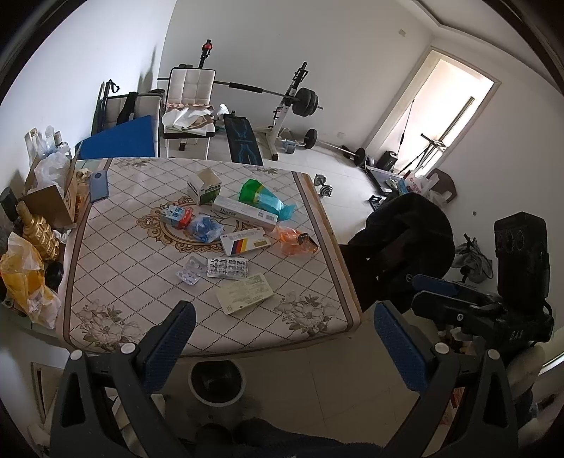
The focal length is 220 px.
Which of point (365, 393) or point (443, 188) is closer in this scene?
point (365, 393)

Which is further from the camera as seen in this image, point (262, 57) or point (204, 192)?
point (262, 57)

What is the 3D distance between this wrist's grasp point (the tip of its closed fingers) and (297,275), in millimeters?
486

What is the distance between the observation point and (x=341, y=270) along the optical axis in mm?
684

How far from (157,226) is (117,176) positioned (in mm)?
301

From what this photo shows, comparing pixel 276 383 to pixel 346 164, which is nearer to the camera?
pixel 276 383

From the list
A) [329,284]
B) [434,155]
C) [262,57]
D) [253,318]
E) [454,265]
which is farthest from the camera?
[434,155]

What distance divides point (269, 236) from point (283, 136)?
247.7 cm

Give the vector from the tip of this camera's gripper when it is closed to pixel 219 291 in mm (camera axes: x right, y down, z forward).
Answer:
(-156, 89, 356)

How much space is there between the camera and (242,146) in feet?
6.486

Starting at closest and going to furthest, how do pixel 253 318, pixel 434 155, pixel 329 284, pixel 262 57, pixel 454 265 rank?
pixel 253 318
pixel 329 284
pixel 454 265
pixel 262 57
pixel 434 155

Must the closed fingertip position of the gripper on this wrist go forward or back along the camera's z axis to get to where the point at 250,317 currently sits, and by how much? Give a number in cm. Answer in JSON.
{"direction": "forward", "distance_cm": 35.8}

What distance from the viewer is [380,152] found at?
3135 millimetres

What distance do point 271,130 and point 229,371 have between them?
267.0 centimetres

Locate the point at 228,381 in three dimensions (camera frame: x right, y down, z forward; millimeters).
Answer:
(-272, 681, 840)

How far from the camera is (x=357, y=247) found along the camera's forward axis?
49.88 inches

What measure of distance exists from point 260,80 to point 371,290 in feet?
8.107

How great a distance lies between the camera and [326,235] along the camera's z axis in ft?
2.467

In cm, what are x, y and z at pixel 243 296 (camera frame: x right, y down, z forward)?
(-10.1, 13.6, 49.7)

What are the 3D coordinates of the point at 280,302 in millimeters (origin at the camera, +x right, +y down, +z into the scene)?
(-12, 163, 540)

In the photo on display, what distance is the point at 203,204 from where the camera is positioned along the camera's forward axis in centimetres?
63.1

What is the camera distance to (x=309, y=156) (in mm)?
2642

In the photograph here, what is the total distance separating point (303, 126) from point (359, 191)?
47.69 inches

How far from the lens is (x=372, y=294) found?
1.166 meters

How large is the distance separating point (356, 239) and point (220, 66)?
7.585ft

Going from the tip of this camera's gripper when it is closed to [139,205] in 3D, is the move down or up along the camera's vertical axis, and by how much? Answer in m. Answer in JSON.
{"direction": "up", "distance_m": 0.139}

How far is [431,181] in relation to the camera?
5.665 ft
